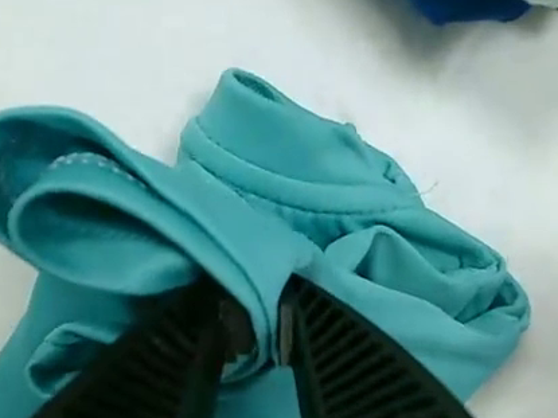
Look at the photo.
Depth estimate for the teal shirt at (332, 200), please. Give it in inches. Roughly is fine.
6 in
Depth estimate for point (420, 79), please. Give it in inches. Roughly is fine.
7 in
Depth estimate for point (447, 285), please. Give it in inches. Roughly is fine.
6 in
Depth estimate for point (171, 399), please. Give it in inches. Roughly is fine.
4 in
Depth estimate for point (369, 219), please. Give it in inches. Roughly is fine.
6 in
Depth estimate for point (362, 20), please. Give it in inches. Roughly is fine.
7 in
